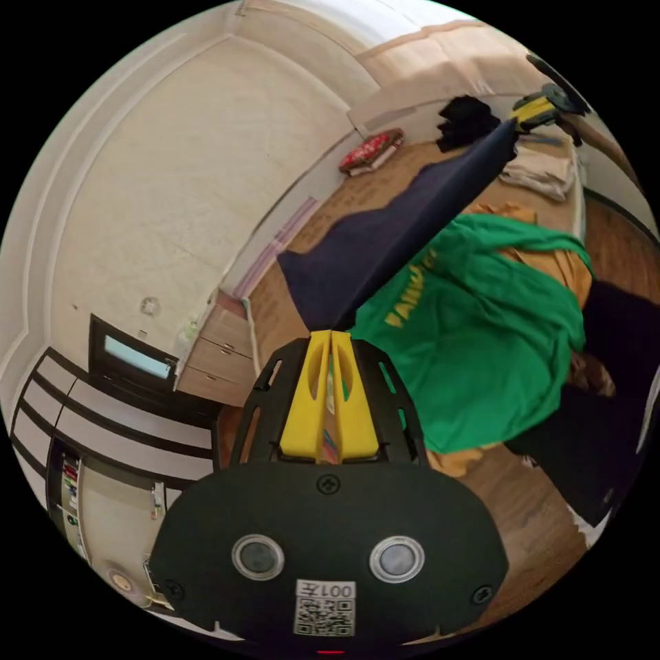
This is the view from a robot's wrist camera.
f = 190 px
Does the spot at 208,271 appear closer to the camera than the spot at 390,440 in this picture? Return a boolean.
False
I need to know which is nearer the camera, the spot at 231,415 or the spot at 253,203. Reply in plain English.
Of the spot at 231,415 and the spot at 253,203, the one in front from the camera's view is the spot at 253,203.
How far away does the spot at 496,278 sit from the point where this was shot? Reply in plain English.
In this image, the depth of the spot at 496,278 is roughly 32.4 cm.
Tell me the distance from the viewpoint to the spot at 458,394. Reply in plain English.
From the viewpoint of this photo, the spot at 458,394 is 29.9 cm away.
